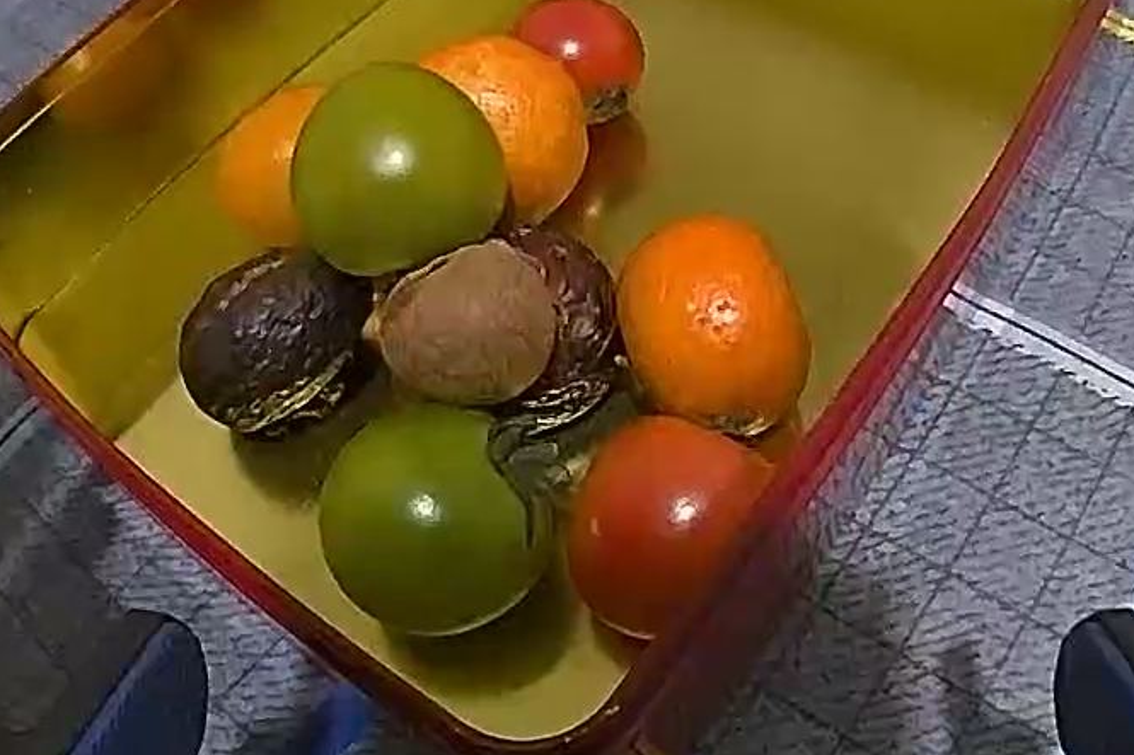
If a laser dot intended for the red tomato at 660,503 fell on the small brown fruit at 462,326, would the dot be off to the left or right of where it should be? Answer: Left.
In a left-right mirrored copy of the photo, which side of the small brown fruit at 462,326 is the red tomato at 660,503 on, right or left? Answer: Left.
